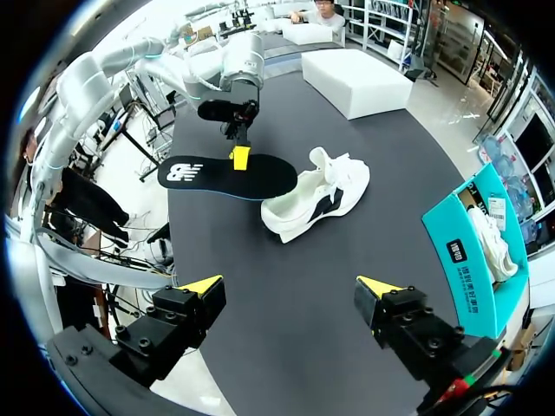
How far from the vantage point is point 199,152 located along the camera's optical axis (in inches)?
22.91

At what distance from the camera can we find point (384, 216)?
1.375 feet

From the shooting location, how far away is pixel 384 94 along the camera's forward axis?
1.538 feet

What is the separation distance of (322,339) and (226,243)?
329 mm

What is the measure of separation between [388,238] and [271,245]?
0.287 metres

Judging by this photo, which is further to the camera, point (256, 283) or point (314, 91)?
point (314, 91)

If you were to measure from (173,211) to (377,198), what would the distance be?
24.10 inches

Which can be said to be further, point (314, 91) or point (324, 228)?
point (314, 91)

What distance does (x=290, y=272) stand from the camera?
1.310ft

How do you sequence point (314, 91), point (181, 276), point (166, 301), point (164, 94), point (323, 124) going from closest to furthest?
point (166, 301), point (181, 276), point (323, 124), point (314, 91), point (164, 94)

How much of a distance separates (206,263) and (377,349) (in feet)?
1.574

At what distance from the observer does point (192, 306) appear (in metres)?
0.070

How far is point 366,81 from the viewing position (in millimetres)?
429

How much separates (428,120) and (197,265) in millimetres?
2653

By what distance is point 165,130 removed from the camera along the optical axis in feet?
4.658

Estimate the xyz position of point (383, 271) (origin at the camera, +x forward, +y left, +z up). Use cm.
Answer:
(37.1, -21.8, -13.7)

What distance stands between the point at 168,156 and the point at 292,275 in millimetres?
2074

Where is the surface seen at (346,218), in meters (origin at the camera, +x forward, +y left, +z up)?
(0.429, -0.136, -0.014)

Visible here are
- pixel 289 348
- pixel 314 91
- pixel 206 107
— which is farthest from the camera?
pixel 314 91

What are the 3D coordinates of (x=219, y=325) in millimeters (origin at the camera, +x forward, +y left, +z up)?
(365, 175, -278)

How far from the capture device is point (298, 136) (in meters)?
0.544

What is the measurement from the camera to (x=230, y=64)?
27.0 centimetres

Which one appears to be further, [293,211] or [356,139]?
[356,139]
